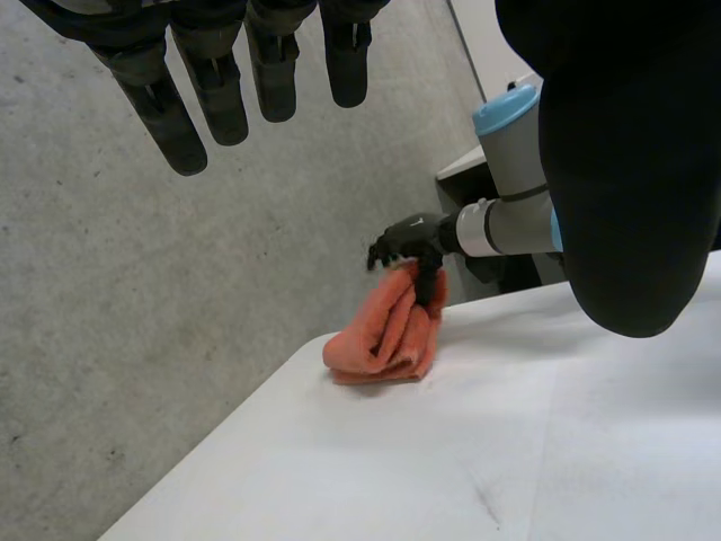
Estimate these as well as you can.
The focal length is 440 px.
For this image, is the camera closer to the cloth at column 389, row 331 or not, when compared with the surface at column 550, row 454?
No

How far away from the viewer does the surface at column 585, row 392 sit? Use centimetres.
41.7 centimetres or so.

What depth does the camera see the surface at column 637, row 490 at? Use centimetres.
It's roughly 30.2 centimetres from the lens.

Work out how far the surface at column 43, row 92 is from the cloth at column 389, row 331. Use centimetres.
About 60.8 centimetres, straight-line.

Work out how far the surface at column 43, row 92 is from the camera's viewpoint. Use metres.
It's 0.640 metres away.

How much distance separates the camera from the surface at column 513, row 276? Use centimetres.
About 197.6 centimetres.

